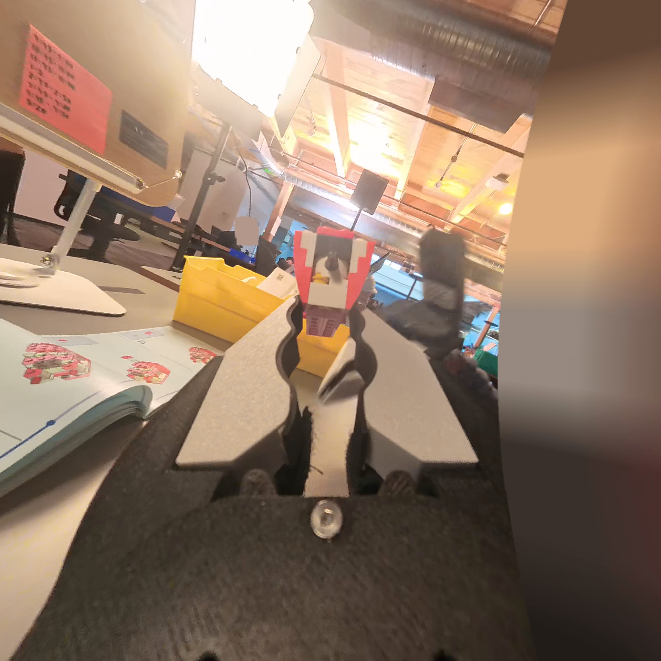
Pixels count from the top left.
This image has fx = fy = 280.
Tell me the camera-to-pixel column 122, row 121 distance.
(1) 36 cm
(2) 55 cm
(1) 36 cm

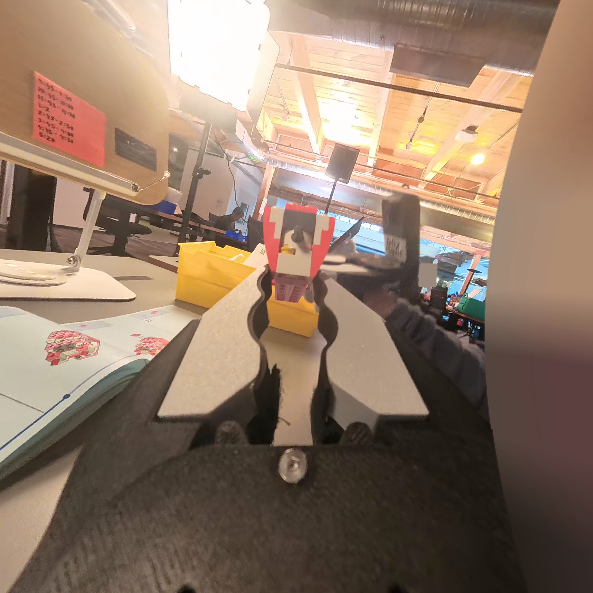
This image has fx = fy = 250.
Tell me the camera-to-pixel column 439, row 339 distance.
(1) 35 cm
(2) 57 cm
(1) 35 cm

